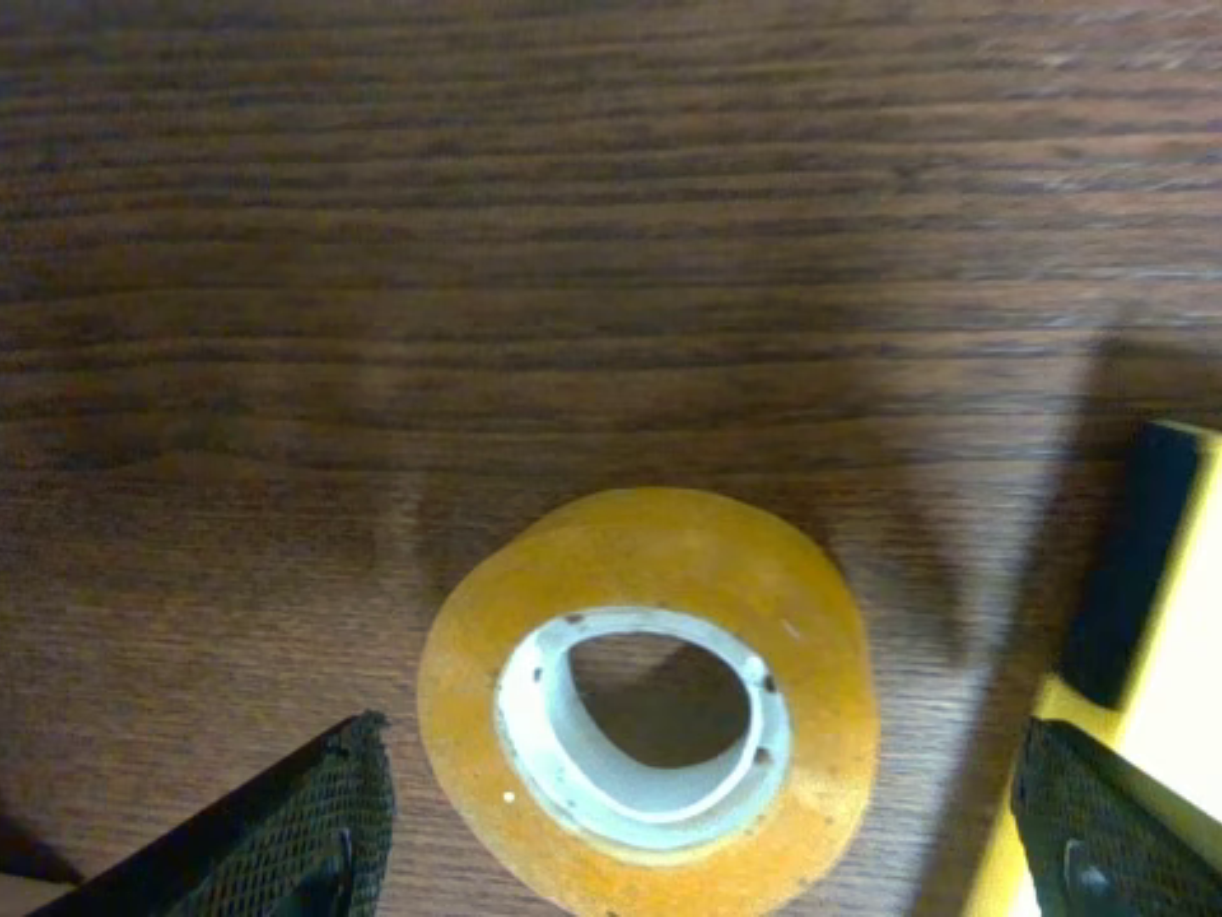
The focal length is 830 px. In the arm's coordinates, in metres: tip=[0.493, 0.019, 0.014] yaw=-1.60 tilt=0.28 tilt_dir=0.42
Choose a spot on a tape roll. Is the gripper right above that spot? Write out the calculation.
Tape roll: pixel (645, 551)
Spot straight below the gripper: (729, 677)
Gap right in the picture: about -0.008 m
Gap up in the picture: about 0.023 m
Picture right, in the arm's axes = (cos(yaw), sin(yaw)) = (cos(-1.60), sin(-1.60)) = (-0.029, -1.000)
Picture up, in the arm's axes = (-sin(yaw), cos(yaw)) = (1.000, -0.029)
Move = gap right * picture right + gap up * picture up = -0.008 * (-0.029, -1.000) + 0.023 * (1.000, -0.029) = (0.023, 0.007) m
Target = tip + move = (0.493, 0.019) + (0.023, 0.007) = (0.516, 0.026) m
Length of the move = sqrt(0.023^2 + 0.007^2) = 0.024 m
Lined up (within 0.02 m)? 0.024 >= 0.02, so no
